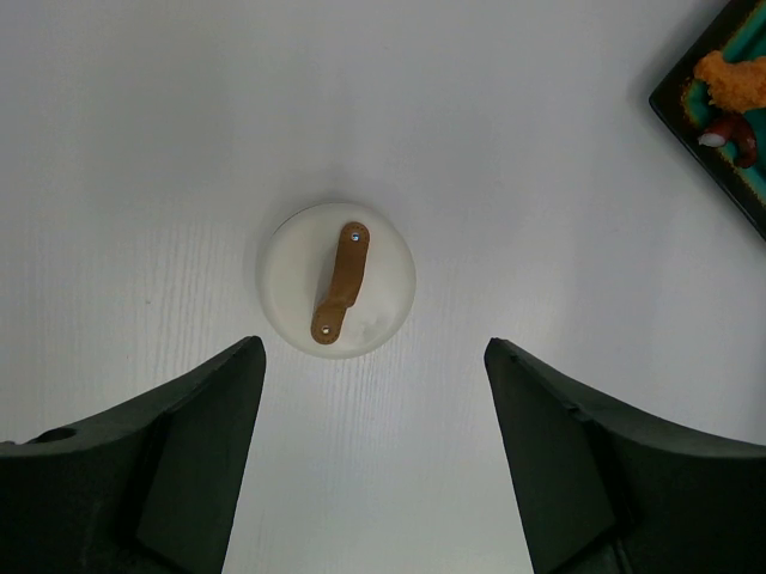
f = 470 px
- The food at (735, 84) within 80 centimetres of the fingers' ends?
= Yep.
